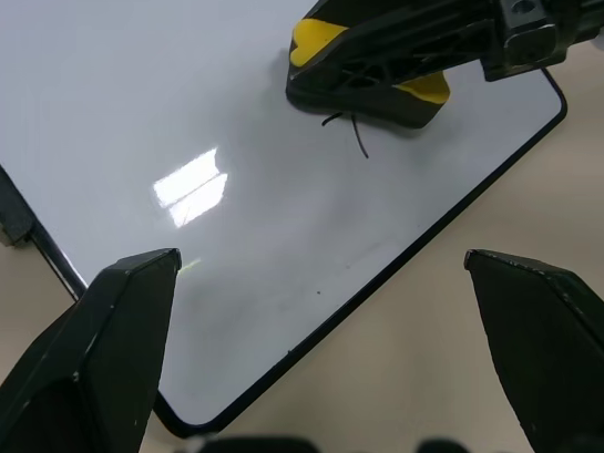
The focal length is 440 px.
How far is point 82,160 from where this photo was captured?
0.15 metres

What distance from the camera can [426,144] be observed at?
21.3 centimetres

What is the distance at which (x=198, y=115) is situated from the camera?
17.2 cm

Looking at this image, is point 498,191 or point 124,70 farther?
point 498,191

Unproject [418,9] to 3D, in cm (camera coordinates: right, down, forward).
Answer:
(3.9, -7.4, 14.9)

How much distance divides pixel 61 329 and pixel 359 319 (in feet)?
0.42

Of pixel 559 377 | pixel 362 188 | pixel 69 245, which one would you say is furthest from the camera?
pixel 362 188

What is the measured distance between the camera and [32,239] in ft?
0.46

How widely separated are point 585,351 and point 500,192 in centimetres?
17.3

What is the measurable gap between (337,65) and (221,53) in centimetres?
5.2

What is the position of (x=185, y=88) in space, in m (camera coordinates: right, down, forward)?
(-0.047, -0.055, 0.173)

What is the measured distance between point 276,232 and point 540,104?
184 mm

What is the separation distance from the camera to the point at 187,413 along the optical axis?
144mm

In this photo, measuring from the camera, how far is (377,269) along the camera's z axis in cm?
18.6

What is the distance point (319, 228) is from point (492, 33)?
3.65 inches

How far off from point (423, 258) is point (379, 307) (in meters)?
0.03

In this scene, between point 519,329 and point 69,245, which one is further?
point 69,245

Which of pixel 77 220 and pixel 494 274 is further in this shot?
pixel 77 220

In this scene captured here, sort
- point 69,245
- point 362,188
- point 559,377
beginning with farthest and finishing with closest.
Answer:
point 362,188 > point 69,245 > point 559,377

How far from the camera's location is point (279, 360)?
0.530ft

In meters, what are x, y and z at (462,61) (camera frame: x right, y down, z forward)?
(0.057, -0.059, 0.156)

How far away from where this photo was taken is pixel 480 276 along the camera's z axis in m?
0.10

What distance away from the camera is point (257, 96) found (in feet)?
0.60
